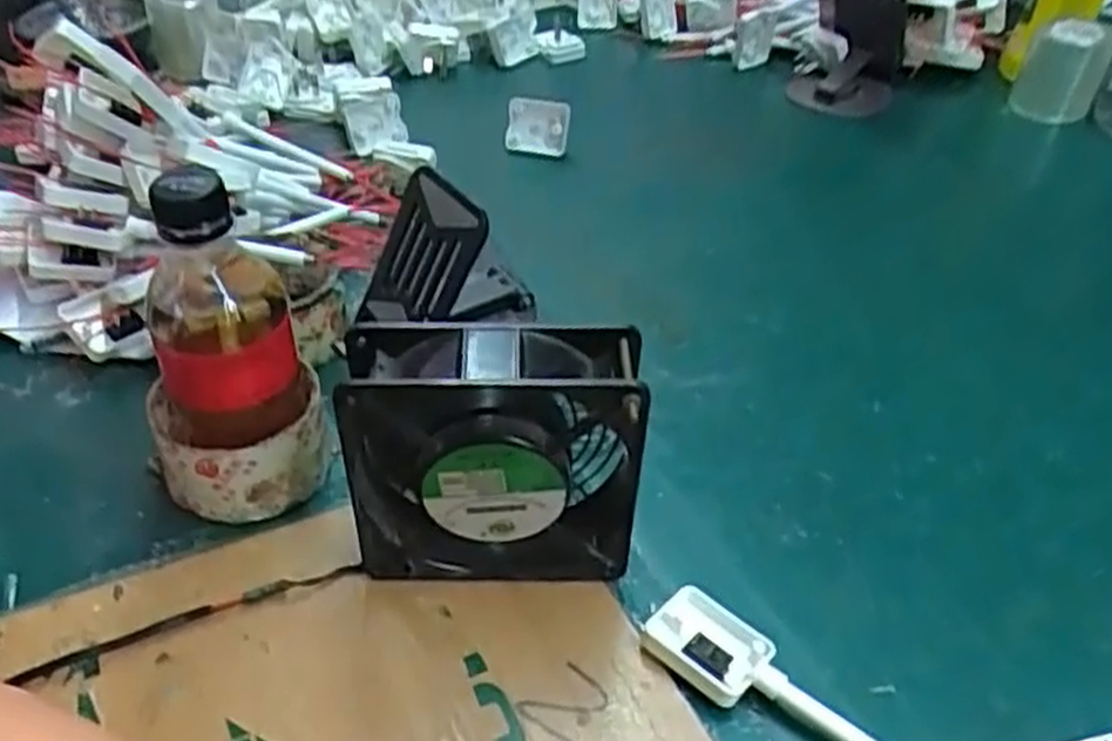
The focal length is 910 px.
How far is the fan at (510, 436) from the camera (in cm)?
39.3
